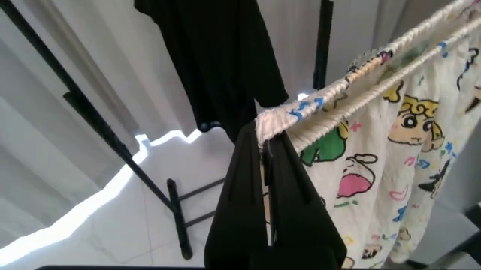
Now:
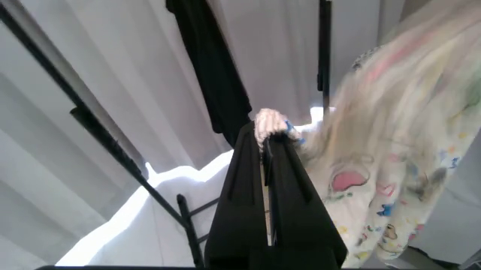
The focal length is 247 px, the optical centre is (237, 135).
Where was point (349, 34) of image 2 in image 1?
[351, 32]
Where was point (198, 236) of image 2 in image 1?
[186, 221]
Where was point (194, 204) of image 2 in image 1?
[184, 189]
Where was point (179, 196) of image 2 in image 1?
[169, 180]
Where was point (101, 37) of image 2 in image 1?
[98, 17]
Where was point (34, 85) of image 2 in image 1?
[28, 61]
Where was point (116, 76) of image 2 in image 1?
[112, 57]
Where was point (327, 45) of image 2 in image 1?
[326, 45]
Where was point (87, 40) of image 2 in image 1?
[84, 19]
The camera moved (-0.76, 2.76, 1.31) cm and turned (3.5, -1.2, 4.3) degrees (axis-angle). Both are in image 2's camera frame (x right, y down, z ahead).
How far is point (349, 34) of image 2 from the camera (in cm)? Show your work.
Match in image 1: (351, 32)
Lens distortion: small
Corrected for the turn = (351, 32) rotated by (-3.5, 1.2, -4.3) degrees = (347, 40)
Shift in y = 40 − 34 = 6 px, too small to triangulate
Estimated depth ≈ 126.3 cm
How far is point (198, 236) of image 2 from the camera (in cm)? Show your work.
Match in image 1: (186, 221)
Lens distortion: small
Corrected for the turn = (186, 221) rotated by (-3.5, 1.2, -4.3) degrees = (197, 241)
Shift in y = 241 − 236 = 5 px, too small to triangulate
Estimated depth ≈ 108.9 cm
